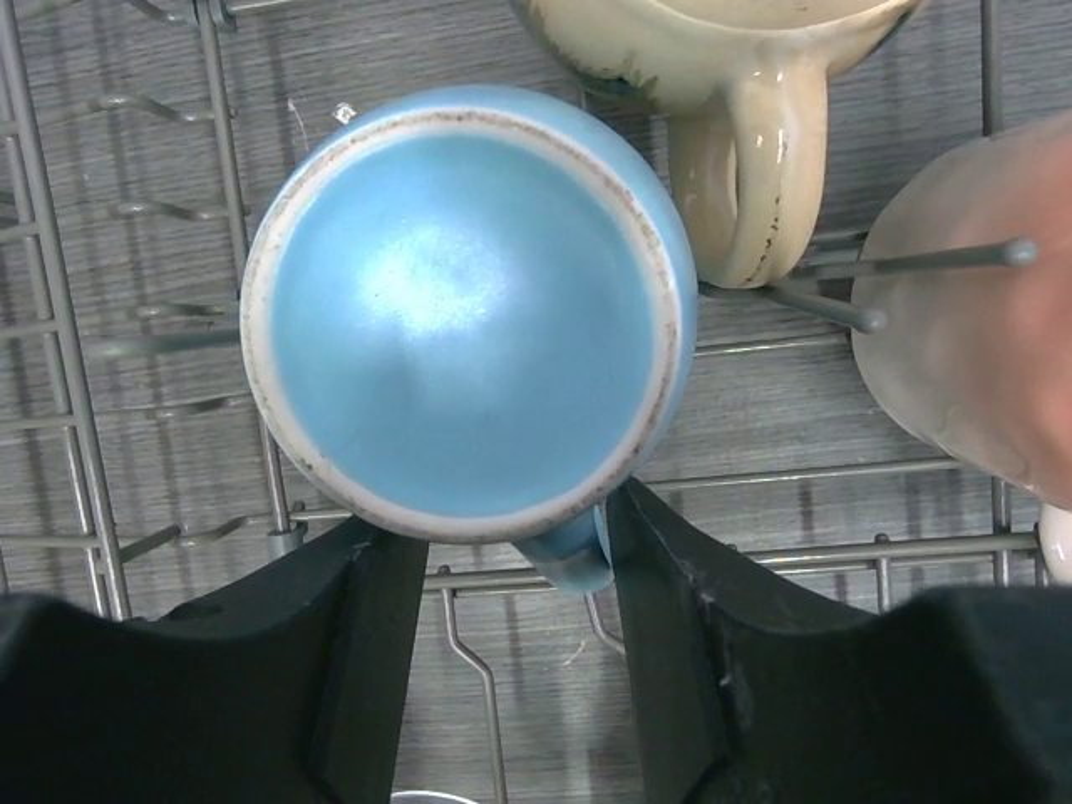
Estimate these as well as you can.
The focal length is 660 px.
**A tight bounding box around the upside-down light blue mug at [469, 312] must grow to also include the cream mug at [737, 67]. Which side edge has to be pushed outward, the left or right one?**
right

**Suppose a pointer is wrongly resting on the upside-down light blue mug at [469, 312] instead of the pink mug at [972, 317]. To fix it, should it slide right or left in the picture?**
right

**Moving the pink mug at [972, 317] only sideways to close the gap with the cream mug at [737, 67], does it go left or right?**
left

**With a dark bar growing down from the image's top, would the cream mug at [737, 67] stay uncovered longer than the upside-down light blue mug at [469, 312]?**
no

